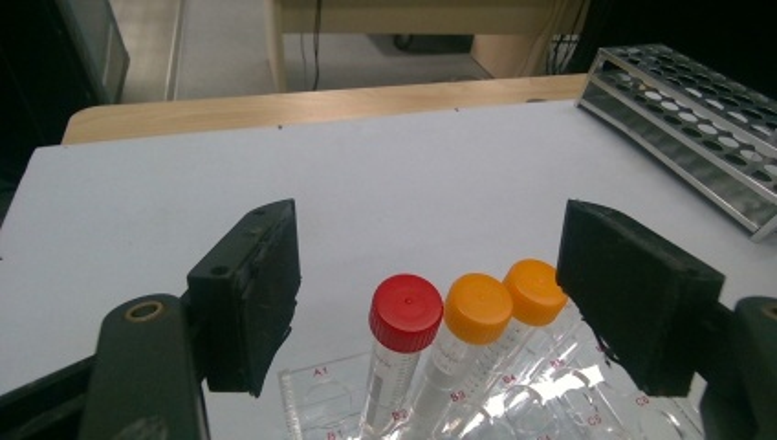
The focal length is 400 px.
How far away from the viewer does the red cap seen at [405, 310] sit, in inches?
4.5 in
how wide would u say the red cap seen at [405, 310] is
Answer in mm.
20 mm
